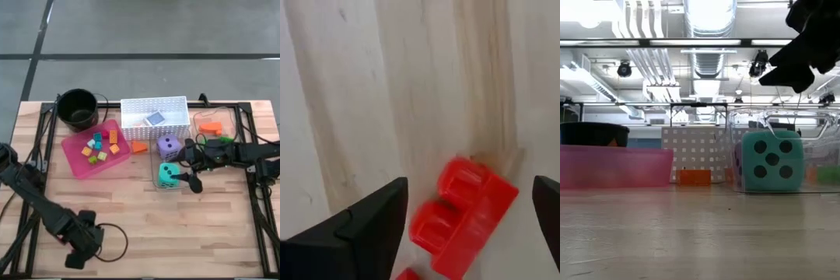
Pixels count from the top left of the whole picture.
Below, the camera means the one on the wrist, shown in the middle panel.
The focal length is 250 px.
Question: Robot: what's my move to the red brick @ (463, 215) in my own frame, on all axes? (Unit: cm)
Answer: Relative to the gripper's fingertips, the red brick @ (463, 215) is positioned 0.3 cm to the left, 2.9 cm down and 1.9 cm forward.

